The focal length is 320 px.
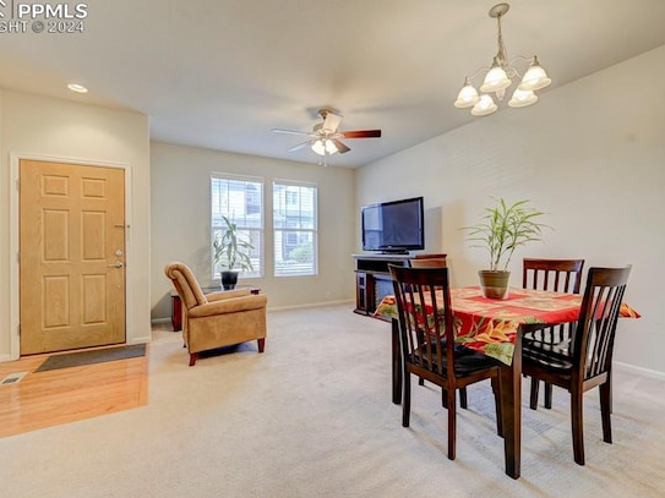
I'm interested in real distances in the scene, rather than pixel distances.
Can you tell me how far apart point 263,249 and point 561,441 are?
458 cm

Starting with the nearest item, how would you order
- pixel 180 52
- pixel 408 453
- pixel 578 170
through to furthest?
pixel 408 453 < pixel 180 52 < pixel 578 170

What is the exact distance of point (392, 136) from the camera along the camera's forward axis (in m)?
4.59

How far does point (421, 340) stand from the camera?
1.85 m

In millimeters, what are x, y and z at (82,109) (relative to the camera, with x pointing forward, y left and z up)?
(3382, 2695, 1502)

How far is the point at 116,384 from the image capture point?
2532mm

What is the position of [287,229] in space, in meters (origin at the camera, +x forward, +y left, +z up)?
(5.75, 0.83, 0.35)

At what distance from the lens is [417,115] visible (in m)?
3.86

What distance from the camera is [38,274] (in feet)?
10.4

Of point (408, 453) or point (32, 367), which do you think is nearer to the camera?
point (408, 453)

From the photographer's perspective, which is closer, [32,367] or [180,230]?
[32,367]

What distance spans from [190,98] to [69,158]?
4.70 feet

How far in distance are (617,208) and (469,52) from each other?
6.15ft

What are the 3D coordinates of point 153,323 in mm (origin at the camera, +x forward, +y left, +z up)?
(4537, 2587, -1079)

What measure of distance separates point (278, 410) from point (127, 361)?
6.17 ft

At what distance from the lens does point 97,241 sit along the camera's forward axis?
11.3 ft

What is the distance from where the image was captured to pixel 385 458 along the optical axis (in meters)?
1.65

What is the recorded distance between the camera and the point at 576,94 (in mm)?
3092

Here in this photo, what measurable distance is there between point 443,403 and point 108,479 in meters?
1.93

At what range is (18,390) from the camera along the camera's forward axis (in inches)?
94.2

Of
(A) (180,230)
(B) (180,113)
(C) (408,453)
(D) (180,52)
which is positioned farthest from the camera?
(A) (180,230)

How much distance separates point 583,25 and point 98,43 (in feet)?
11.7

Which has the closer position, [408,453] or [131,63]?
[408,453]
